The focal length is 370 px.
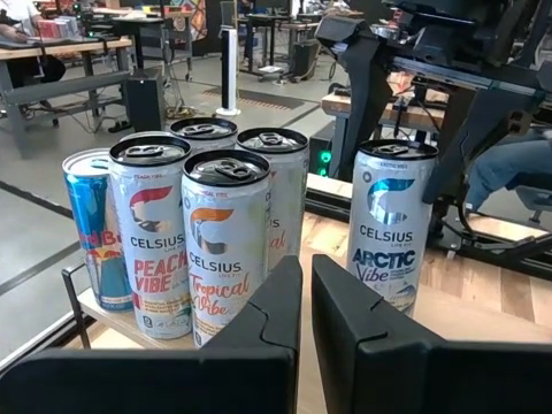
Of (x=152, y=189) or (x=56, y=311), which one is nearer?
(x=152, y=189)

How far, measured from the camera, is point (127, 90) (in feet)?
11.518

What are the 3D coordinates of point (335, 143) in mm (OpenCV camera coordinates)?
(302, -327, 1922)

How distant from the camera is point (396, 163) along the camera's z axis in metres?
0.243

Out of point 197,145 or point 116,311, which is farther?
point 116,311

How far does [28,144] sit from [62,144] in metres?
0.300

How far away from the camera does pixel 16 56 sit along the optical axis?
272.9 centimetres

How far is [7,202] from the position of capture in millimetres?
2456

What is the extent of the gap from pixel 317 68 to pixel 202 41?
6.615 ft

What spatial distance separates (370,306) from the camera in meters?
0.072

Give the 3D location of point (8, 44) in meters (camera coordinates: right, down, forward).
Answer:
(-2.092, -1.273, 2.849)

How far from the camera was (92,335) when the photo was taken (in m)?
0.477

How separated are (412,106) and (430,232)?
1.076m

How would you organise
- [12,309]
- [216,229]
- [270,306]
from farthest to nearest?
[12,309] → [216,229] → [270,306]

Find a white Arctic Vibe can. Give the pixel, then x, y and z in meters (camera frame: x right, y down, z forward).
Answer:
(392, 224), at (0.081, 0.012, 0.260)

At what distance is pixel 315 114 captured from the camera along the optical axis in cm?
439.3

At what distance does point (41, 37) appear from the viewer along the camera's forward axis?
300.4 cm

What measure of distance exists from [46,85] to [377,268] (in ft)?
12.133
